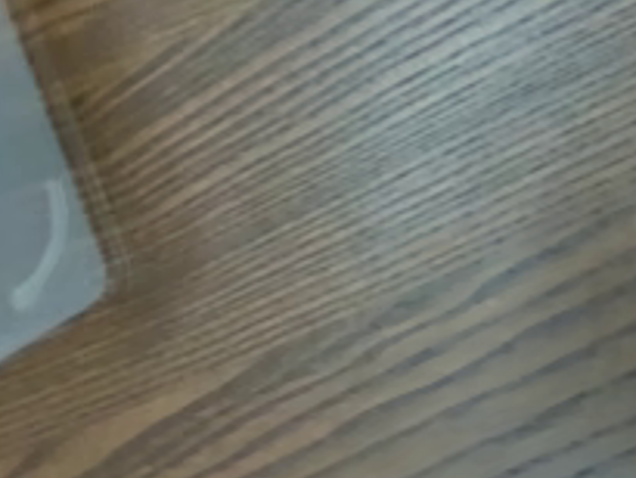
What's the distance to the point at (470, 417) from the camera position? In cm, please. 27.8 cm.
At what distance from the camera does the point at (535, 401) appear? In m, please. 0.272 m.
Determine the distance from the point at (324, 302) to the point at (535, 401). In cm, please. 6.4 cm.
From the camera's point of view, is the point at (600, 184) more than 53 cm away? No.
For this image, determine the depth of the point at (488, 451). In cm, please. 27.8 cm.
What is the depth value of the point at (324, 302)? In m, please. 0.285 m.
